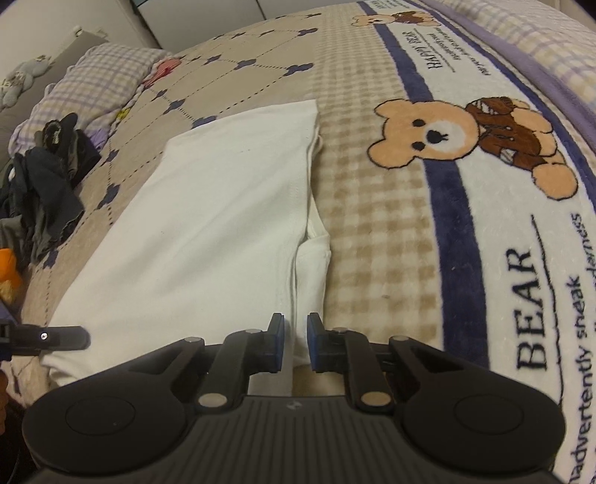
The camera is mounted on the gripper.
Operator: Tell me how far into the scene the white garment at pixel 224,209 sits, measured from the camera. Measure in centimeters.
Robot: The white garment at pixel 224,209 sits 20.7 cm from the camera.
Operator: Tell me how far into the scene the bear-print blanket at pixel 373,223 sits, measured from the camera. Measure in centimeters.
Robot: The bear-print blanket at pixel 373,223 sits 22.0 cm from the camera.
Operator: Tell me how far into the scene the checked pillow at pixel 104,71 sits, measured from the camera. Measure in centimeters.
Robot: The checked pillow at pixel 104,71 sits 68.3 cm from the camera.
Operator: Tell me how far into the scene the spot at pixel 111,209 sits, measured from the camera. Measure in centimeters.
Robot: The spot at pixel 111,209 sits 37.8 cm from the camera.
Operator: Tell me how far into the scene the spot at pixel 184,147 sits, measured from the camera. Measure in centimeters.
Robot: The spot at pixel 184,147 sits 29.9 cm from the camera.
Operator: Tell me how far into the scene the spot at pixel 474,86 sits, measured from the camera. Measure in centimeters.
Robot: The spot at pixel 474,86 sits 27.0 cm from the camera.
